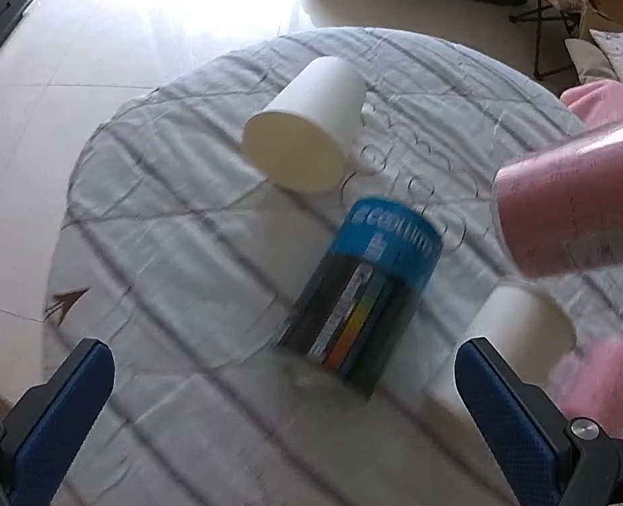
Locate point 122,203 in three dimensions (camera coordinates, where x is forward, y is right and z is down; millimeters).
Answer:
(274, -136, -35)

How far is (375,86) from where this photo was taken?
33.9 cm

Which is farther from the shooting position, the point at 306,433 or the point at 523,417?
the point at 306,433

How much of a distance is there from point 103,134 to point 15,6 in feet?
5.362

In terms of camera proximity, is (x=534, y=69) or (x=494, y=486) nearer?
(x=494, y=486)

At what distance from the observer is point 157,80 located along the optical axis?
118.2 cm

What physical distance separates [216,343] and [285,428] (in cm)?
6.9

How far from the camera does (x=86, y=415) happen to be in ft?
0.288

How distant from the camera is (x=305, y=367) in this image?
0.664 feet

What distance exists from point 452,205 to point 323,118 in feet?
0.423

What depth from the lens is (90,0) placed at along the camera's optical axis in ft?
4.291

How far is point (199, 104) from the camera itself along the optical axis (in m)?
0.310

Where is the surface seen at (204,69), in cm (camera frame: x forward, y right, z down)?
(32.8, -9.2, -16.0)

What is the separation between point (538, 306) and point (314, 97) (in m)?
0.188

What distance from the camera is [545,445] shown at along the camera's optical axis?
67mm

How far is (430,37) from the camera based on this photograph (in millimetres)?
377

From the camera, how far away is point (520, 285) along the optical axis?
229mm

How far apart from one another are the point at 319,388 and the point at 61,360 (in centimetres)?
17.0

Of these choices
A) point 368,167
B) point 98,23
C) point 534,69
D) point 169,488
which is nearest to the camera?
point 169,488

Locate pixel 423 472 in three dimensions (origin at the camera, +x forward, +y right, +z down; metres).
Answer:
(0.235, 0.074, 0.143)

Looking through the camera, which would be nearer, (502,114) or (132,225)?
(132,225)

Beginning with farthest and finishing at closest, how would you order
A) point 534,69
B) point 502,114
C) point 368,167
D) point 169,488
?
point 534,69, point 502,114, point 368,167, point 169,488

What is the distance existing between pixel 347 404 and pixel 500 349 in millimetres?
98
